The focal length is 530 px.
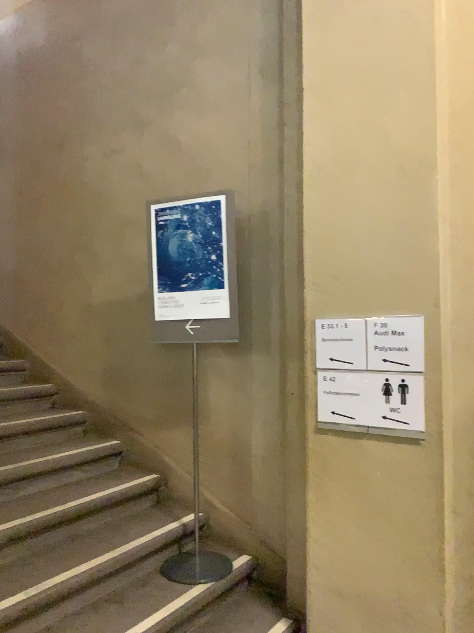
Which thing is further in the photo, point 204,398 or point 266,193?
point 204,398

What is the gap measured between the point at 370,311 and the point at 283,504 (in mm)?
1115

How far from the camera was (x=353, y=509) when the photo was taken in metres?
2.08

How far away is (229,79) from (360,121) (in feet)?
3.56

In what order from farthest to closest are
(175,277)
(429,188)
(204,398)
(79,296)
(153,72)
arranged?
(79,296)
(153,72)
(204,398)
(175,277)
(429,188)

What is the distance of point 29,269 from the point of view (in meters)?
3.85

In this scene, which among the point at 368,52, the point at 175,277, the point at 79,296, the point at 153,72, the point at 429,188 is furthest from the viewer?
the point at 79,296

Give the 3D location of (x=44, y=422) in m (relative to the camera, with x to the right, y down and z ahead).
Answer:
(-1.15, 0.64, 3.13)

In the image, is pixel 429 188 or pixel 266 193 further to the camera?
pixel 266 193

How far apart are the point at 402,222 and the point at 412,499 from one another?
1.04 meters

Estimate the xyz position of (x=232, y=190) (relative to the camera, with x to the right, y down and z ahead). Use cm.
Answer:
(-3, -68, 286)

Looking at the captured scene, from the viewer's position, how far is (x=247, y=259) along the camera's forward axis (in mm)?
2801

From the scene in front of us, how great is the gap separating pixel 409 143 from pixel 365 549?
1.57 m

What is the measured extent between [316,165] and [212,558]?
1923mm

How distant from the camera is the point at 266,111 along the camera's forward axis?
2760 mm

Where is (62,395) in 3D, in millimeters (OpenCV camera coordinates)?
(-1198, 550, 3570)

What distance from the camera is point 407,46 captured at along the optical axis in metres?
2.03

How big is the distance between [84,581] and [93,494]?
54cm

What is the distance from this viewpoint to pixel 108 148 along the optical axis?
342cm

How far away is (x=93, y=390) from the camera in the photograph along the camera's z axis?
3422 millimetres

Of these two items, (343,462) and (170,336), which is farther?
(170,336)

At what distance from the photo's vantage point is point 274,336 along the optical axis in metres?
2.67

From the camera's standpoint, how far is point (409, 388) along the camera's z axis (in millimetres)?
1975
